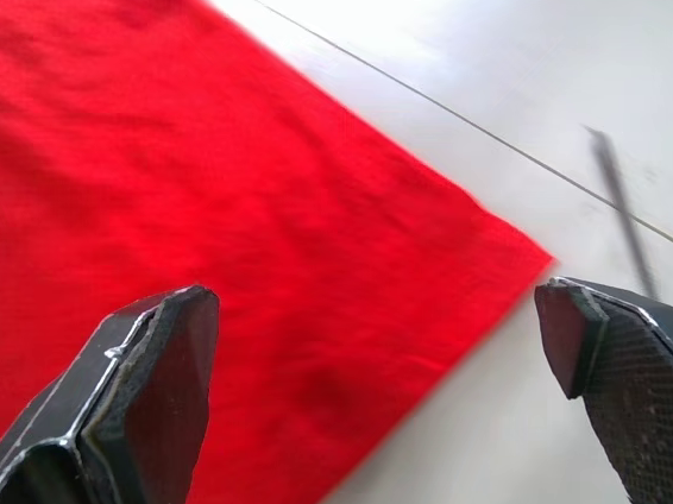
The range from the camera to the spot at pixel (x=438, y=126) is 17.6 centimetres.
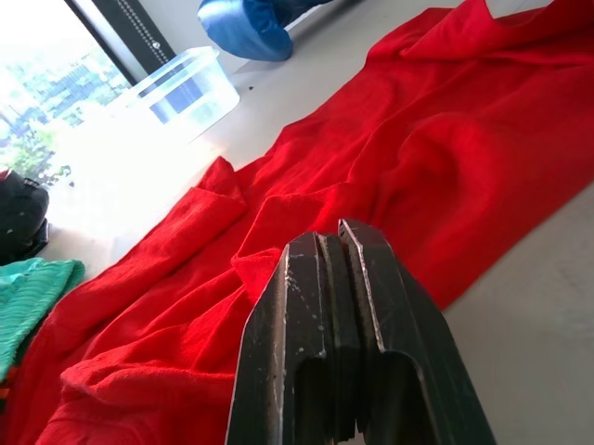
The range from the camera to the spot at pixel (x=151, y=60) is 84.0 centimetres.
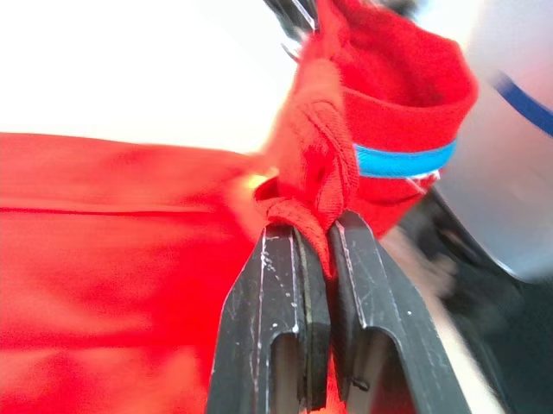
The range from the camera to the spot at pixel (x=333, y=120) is 7.6 centimetres.
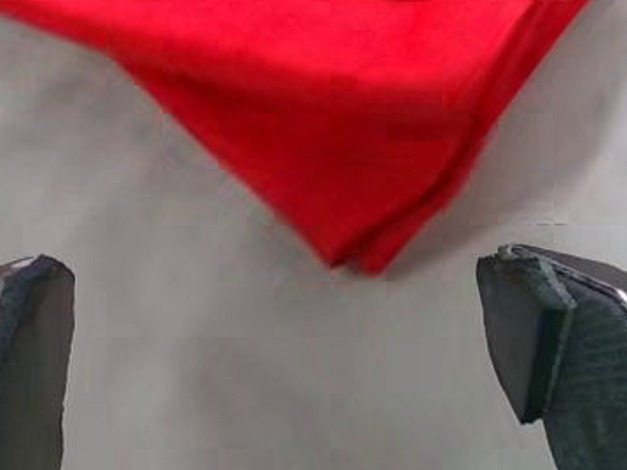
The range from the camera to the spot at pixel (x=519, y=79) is 12.8 centimetres.
